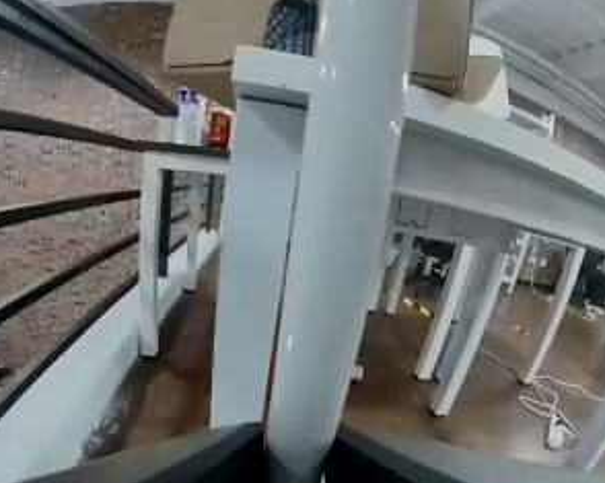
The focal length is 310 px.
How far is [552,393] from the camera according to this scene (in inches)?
47.32

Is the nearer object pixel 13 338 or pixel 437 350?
pixel 437 350

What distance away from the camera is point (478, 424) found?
951 mm

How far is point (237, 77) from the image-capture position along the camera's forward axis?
0.181 metres

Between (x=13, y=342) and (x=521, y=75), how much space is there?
7.469 metres

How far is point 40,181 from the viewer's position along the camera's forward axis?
9.225 ft

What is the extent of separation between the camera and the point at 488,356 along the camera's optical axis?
5.073 feet

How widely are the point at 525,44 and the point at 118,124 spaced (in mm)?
4879

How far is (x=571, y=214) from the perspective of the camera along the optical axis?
0.280 metres

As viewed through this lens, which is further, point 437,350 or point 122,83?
point 437,350

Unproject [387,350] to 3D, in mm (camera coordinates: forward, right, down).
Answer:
(1452, 426, 532)

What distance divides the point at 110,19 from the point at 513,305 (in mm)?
5044

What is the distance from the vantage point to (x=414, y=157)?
239 mm

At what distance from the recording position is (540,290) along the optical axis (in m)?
3.774

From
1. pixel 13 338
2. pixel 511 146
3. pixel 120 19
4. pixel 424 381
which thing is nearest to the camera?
pixel 511 146

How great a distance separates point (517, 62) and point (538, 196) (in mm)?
4258

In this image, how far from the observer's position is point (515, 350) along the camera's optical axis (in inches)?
66.55

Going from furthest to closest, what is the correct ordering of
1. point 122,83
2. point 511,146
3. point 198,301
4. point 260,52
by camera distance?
point 198,301, point 122,83, point 511,146, point 260,52

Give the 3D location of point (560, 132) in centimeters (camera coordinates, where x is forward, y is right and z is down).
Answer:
(364.9, 361.8, -161.5)

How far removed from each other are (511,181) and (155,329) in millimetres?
1132

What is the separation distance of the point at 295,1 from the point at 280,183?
0.139 meters

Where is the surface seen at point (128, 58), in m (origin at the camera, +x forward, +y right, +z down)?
(2.732, -1.733, -1.912)

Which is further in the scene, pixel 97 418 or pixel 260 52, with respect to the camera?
pixel 97 418
